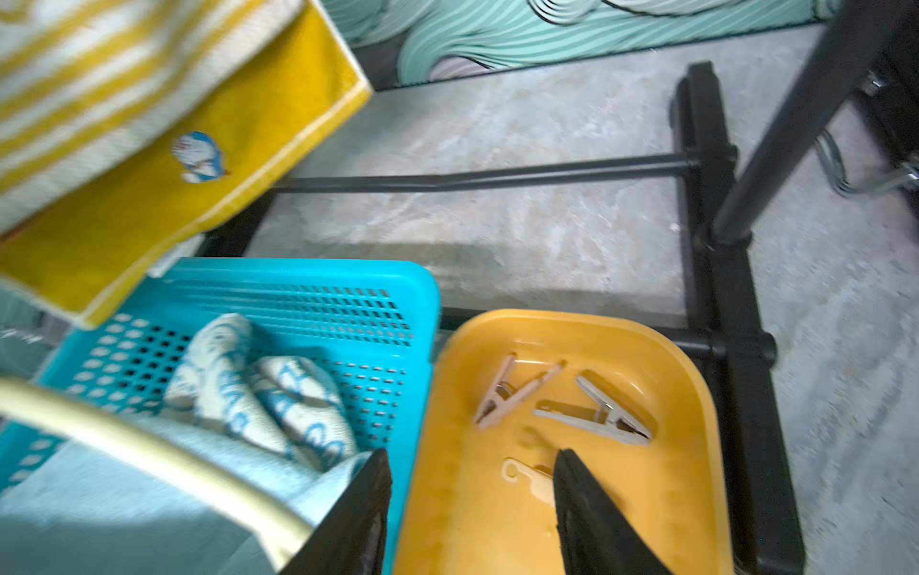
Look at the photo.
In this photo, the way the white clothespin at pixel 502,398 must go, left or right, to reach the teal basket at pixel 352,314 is left.
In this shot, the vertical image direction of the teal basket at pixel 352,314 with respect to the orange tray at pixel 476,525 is up.
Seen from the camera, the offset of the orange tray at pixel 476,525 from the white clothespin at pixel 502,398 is 2.2 centimetres to the left, 7.6 centimetres down and 2.8 centimetres back.
